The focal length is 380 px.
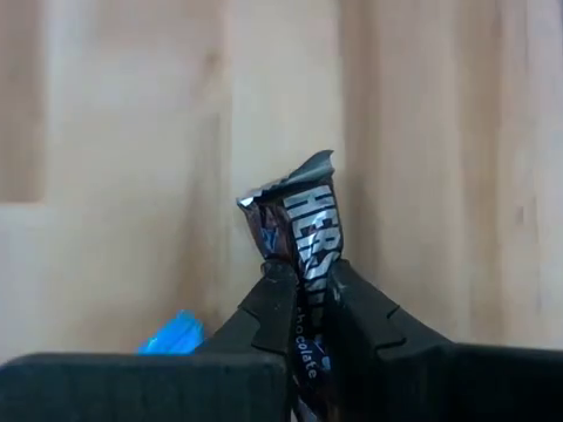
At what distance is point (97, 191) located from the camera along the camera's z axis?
10.6 centimetres

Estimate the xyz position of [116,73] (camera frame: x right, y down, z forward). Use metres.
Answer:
(-0.049, -0.041, 0.110)

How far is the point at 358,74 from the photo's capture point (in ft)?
0.425

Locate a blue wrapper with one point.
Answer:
(173, 334)

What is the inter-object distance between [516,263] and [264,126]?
0.102 metres

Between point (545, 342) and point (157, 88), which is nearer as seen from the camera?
point (157, 88)

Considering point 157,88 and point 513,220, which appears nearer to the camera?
point 157,88

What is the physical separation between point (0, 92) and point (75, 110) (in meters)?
0.020

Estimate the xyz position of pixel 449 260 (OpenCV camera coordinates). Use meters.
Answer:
(0.058, 0.017, 0.131)

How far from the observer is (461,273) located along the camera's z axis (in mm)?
132

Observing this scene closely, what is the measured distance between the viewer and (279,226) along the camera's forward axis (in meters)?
0.103

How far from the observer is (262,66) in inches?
4.78

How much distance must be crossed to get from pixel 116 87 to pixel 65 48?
0.059 feet

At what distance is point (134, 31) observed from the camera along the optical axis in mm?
113

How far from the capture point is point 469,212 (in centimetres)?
13.5

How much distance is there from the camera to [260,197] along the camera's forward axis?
4.14 inches

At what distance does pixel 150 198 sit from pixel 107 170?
0.014 m

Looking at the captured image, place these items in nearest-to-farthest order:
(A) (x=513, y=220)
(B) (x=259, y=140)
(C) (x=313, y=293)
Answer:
(C) (x=313, y=293), (B) (x=259, y=140), (A) (x=513, y=220)

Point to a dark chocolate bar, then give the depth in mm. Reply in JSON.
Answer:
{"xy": [305, 229], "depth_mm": 102}
